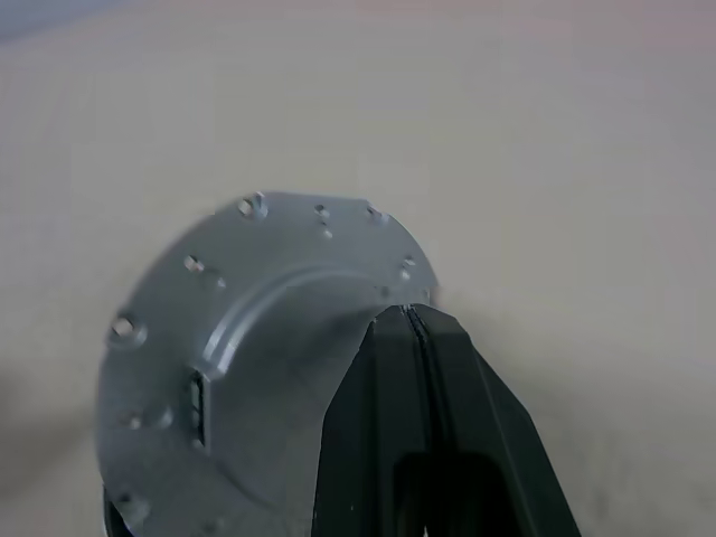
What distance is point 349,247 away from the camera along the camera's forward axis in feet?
0.38

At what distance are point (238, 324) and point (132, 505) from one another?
0.127ft

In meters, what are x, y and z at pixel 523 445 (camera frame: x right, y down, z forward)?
(0.024, 0.025, 0.061)

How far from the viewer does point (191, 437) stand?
8.8cm

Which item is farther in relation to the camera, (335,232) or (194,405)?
(335,232)

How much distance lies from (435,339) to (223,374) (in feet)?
0.15

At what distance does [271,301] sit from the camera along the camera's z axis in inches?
3.95

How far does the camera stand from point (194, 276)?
94 mm

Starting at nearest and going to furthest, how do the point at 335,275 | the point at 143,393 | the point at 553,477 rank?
the point at 553,477 < the point at 143,393 < the point at 335,275

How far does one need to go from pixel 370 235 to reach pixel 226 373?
0.05m

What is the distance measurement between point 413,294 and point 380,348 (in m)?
0.05

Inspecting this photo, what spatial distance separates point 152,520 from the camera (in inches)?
3.24

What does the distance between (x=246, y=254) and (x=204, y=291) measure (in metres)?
0.01

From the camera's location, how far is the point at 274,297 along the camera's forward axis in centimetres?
10.1

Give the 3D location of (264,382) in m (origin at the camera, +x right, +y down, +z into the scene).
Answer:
(-0.019, 0.025, 0.096)

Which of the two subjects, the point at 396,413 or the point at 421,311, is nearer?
the point at 396,413

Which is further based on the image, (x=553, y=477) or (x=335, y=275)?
(x=335, y=275)

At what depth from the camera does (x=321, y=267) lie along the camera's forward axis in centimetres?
11.0

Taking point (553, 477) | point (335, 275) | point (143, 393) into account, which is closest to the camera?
point (553, 477)

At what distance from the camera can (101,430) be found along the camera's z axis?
0.08 m

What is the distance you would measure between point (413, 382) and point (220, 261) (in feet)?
0.17

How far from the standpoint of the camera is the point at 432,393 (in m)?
0.07

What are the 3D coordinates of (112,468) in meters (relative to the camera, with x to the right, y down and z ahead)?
(-0.045, 0.037, 0.082)
